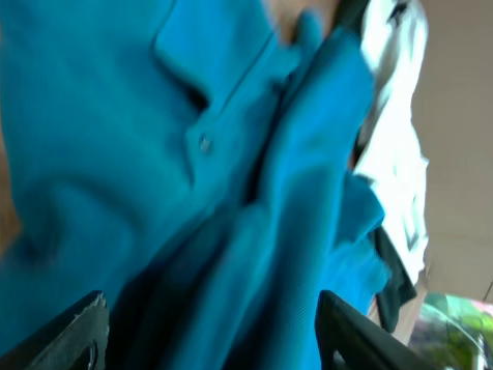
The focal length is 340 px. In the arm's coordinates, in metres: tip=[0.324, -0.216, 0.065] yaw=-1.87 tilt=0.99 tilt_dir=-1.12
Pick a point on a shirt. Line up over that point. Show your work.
Shirt: at (141, 155)
Where the gripper would land: (103, 285)
Offset right in the picture ≈ 0.014 m
Offset up in the picture ≈ 0.054 m
Picture right, in the arm's axes = (cos(yaw), sin(yaw)) = (cos(-1.87), sin(-1.87)) = (-0.295, -0.956)
Picture up, in the arm's axes = (-sin(yaw), cos(yaw)) = (0.956, -0.295)
Move = offset right × picture right + offset up × picture up = 0.014 × (-0.295, -0.956) + 0.054 × (0.956, -0.295) = (0.047, -0.029) m
Goal = tip + move = (0.324, -0.216) + (0.047, -0.029) = (0.371, -0.245) m
Distance to move = √(0.047² + (-0.029)²) = 0.055 m
Lined up before the move (within 0.02 m)? 0.055 ≥ 0.02, so no
